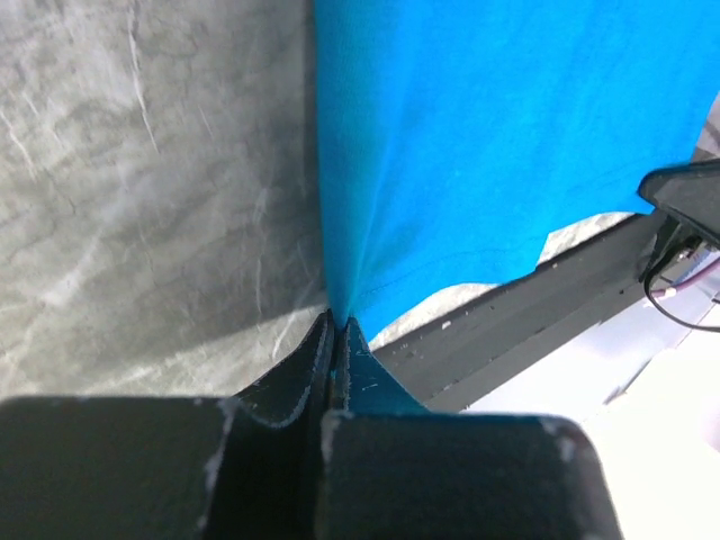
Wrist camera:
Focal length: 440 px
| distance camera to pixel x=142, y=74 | 85 millimeters |
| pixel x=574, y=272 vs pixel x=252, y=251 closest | pixel x=252, y=251 |
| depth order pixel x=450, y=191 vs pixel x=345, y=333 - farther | pixel x=450, y=191 |
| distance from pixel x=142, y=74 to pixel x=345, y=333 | 78 millimeters |
